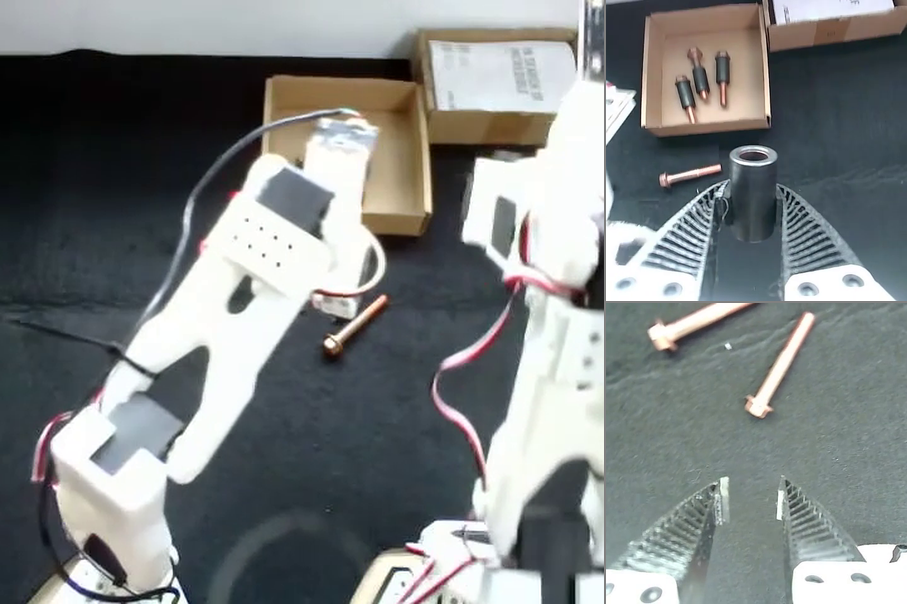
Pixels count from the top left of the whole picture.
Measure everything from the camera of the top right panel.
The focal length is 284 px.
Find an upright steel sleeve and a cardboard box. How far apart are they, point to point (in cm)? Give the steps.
Upright steel sleeve: pixel (752, 181), depth ≈ 11.0 cm
Cardboard box: pixel (709, 127), depth ≈ 35.3 cm
Gap across the image ≈ 6.9 cm
Depth gap = 35.3 - 11.0 = 24.3 cm
Straight-line distance = sqrt(gap across the image^2 + depth gap^2) = sqrt(6.9^2 + 24.3^2) = 25.3 cm
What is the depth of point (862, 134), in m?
0.356
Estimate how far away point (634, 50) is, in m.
0.424
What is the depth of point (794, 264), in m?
0.084
